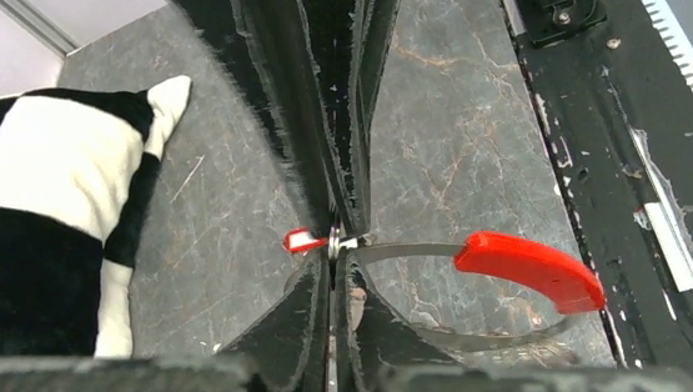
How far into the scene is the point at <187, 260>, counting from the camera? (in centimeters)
about 57.5 centimeters
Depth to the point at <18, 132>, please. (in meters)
about 0.548 meters
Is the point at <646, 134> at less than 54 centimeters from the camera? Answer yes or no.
yes
